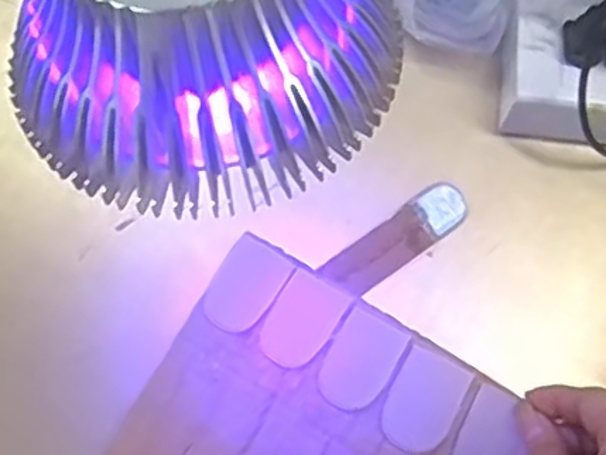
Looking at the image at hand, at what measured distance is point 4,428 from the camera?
40.7cm

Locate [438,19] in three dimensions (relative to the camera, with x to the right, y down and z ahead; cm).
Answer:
(7.3, -11.2, 42.6)

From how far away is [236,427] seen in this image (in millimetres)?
389

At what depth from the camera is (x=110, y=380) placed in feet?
1.355

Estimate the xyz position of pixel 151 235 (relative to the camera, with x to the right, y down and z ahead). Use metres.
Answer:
(-0.081, 0.004, 0.431)

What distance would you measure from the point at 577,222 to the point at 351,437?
168 millimetres

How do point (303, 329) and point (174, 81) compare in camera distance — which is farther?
point (303, 329)

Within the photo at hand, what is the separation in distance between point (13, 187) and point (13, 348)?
0.087m

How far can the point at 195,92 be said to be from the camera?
6.29 inches

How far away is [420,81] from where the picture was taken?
0.454m

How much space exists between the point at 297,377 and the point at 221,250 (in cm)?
8.3

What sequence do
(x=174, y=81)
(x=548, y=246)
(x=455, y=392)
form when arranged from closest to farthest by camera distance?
(x=174, y=81) < (x=455, y=392) < (x=548, y=246)

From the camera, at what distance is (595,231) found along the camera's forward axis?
424 millimetres

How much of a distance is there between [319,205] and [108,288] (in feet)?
0.399

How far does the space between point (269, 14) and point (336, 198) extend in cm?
28.5

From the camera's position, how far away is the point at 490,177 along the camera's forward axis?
43.8 centimetres

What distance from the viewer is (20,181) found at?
17.21 inches

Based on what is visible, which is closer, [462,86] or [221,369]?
[221,369]

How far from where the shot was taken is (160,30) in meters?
0.151

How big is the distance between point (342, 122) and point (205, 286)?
0.261 m

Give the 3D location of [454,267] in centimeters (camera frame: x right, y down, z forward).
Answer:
(8.0, 2.1, 42.0)

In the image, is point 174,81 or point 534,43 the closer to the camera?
point 174,81

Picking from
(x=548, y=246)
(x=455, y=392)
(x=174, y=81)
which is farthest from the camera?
(x=548, y=246)
